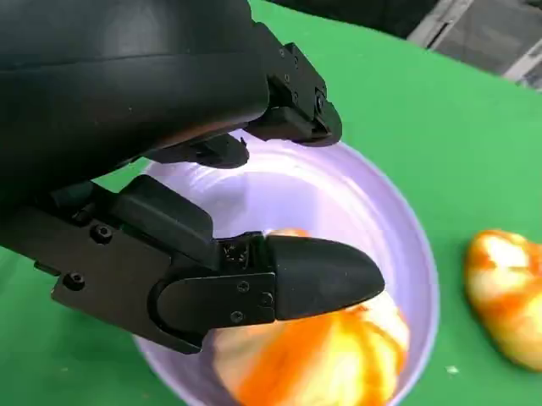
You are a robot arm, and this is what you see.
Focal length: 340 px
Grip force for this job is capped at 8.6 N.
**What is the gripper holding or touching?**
The gripper's fingers are over an orange and cream item, but it's unclear whether they are touching it.

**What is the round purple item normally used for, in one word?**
Serving

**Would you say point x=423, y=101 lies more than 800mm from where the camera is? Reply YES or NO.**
NO

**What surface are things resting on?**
A green tabletop

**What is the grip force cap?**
8.6 N

